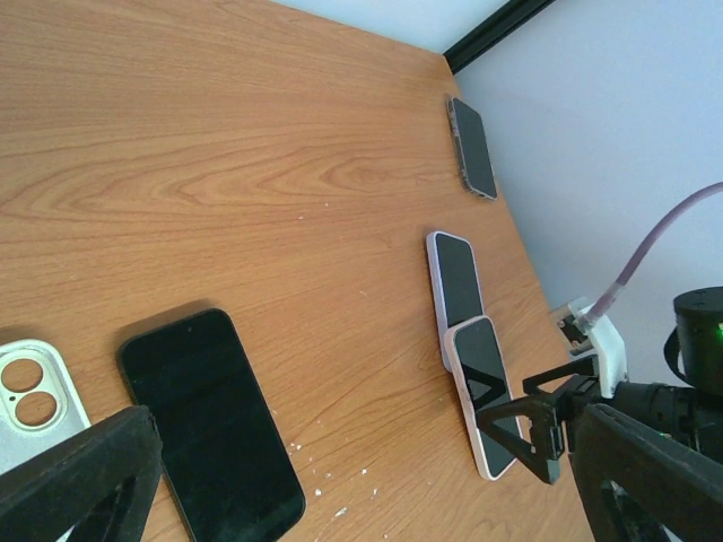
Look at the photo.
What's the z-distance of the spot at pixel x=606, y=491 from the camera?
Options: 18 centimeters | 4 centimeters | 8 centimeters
8 centimeters
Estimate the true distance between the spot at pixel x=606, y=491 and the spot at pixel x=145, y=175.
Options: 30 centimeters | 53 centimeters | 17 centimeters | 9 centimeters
30 centimeters
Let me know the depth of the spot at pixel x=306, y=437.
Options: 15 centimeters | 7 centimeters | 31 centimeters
31 centimeters
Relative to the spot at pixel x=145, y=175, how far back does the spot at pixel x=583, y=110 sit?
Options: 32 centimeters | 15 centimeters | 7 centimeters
32 centimeters
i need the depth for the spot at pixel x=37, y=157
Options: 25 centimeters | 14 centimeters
25 centimeters
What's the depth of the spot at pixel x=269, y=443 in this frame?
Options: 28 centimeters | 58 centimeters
28 centimeters
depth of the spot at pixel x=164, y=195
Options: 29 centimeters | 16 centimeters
29 centimeters
